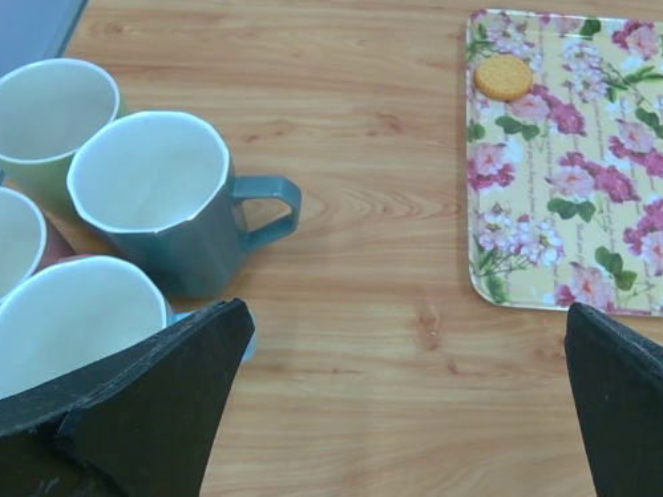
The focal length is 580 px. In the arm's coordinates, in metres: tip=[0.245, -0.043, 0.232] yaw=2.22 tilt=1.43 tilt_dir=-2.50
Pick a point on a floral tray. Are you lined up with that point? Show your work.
Floral tray: pixel (611, 227)
Spot straight below the gripper: (387, 470)
Error right in the picture ≈ 0.165 m
Error up in the picture ≈ 0.172 m
Picture right, in the arm's axes = (cos(yaw), sin(yaw)) = (cos(2.22), sin(2.22)) = (-0.605, 0.797)
Picture up, in the arm's axes = (-sin(yaw), cos(yaw)) = (-0.797, -0.605)
Move = error right × picture right + error up × picture up = 0.165 × (-0.605, 0.797) + 0.172 × (-0.797, -0.605) = (-0.237, 0.027) m
New position = tip + move = (0.245, -0.043) + (-0.237, 0.027) = (0.008, -0.016) m
Length of the move = √((-0.237)² + 0.027²) = 0.239 m
Lined up (within 0.02 m)? 0.239 ≥ 0.02, so no
